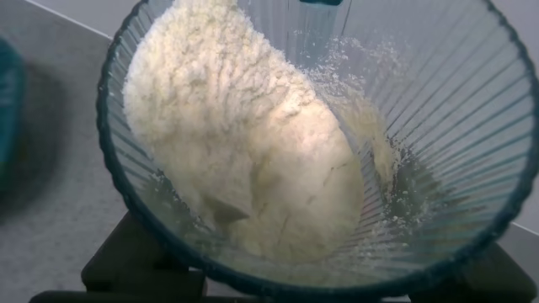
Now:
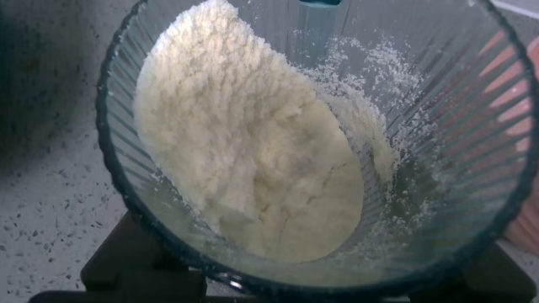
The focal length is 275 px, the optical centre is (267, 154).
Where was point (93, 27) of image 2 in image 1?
[67, 130]
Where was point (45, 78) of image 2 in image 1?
[29, 162]
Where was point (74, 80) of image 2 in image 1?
[49, 165]
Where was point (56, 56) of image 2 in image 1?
[39, 148]
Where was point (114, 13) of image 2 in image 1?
[83, 123]
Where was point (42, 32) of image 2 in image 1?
[32, 131]
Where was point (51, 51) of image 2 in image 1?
[36, 145]
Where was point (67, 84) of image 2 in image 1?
[44, 167]
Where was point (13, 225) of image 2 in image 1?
out of view
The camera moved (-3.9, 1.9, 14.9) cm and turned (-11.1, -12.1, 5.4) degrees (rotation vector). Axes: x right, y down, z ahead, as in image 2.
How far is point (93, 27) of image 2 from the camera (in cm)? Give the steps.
In image 1: (67, 130)
Lens distortion: small
Corrected for the turn = (67, 130) rotated by (11.1, 12.1, -5.4) degrees = (137, 96)
Disparity in y = 96 − 27 = 69 px
Pixels from centre = 96 − 154 = -58 px
Depth = (focal length × move down − pixels from centre × move ahead) ÷ disparity = (275 × 1.9 − (-58) × 14.9) ÷ 69 = (522.5 − (-864.2)) ÷ 69 = 1386.7 ÷ 69 = 20.1 cm
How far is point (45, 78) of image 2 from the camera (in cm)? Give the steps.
In image 1: (29, 162)
Lens distortion: small
Corrected for the turn = (29, 162) rotated by (11.1, 12.1, -5.4) degrees = (114, 128)
Disparity in x = 114 − 45 = 69 px
Pixels from centre = 114 − 267 = -153 px
Depth = (focal length × move right − pixels from centre × move ahead) ÷ disparity = (275 × (-3.9) − (-153) × 14.9) ÷ 69 = (-1072.5 − (-2279.7)) ÷ 69 = 1207.2 ÷ 69 = 17.5 cm
